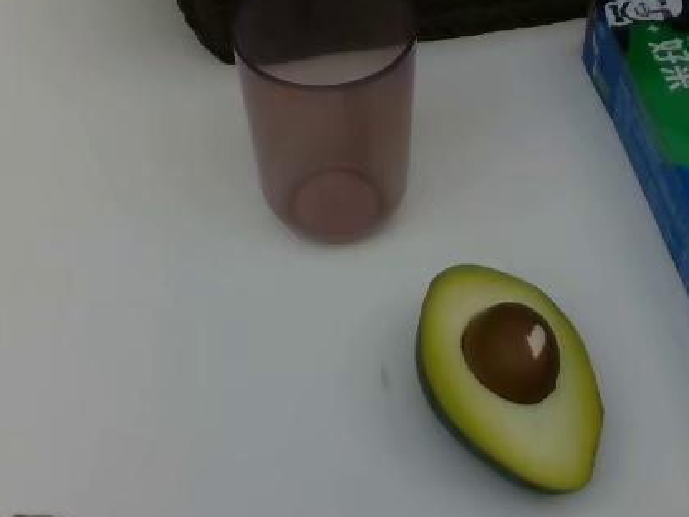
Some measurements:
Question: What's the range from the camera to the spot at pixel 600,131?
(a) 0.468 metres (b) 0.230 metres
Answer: a

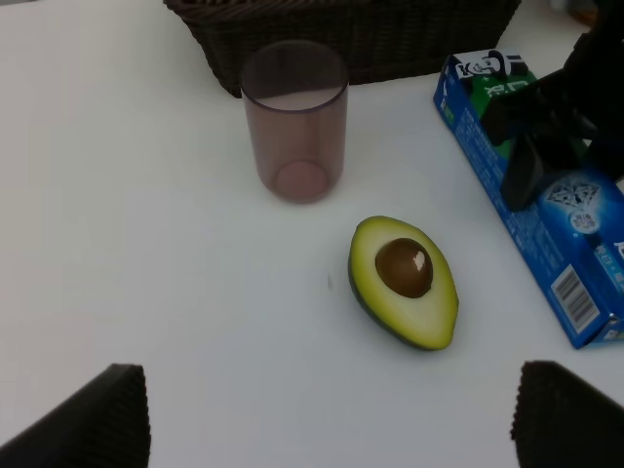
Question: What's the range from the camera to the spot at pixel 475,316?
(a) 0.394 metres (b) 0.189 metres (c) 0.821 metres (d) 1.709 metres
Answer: a

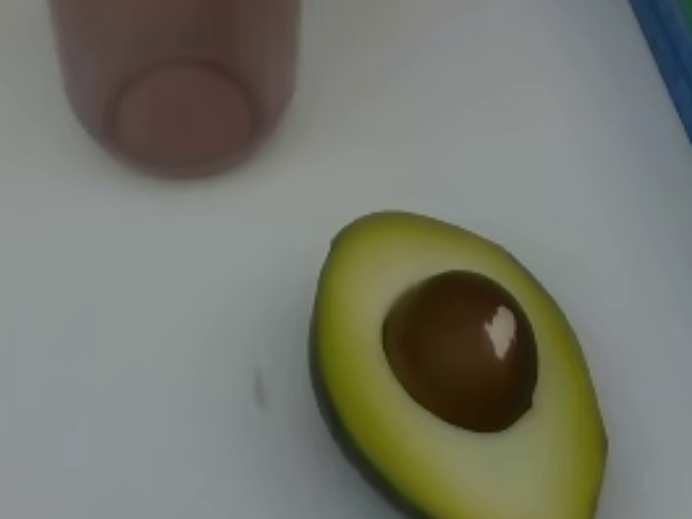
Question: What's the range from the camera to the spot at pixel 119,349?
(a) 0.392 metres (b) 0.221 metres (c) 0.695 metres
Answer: a

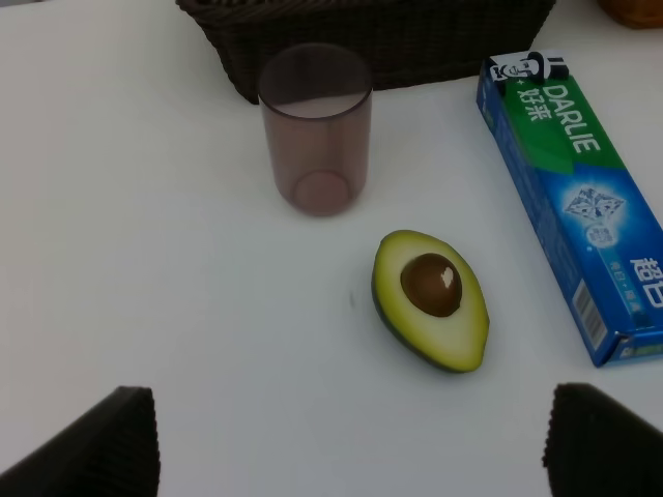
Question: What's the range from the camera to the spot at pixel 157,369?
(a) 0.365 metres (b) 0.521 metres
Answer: a

